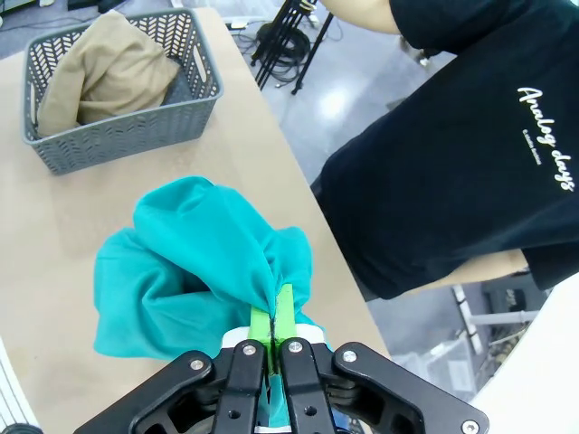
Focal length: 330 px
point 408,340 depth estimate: 160.1 centimetres.
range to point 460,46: 37.6 centimetres.
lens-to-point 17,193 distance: 40.6 centimetres.
